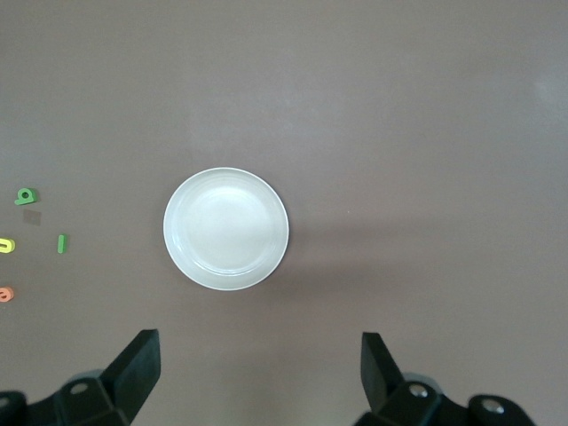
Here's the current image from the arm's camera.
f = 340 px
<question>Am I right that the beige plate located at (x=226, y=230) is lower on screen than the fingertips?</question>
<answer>no</answer>
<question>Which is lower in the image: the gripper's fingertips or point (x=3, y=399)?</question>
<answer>point (x=3, y=399)</answer>
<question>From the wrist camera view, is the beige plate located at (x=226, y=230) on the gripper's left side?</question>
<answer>yes</answer>
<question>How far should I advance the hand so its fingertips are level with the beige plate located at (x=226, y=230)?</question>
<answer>roughly 40.4 cm</answer>
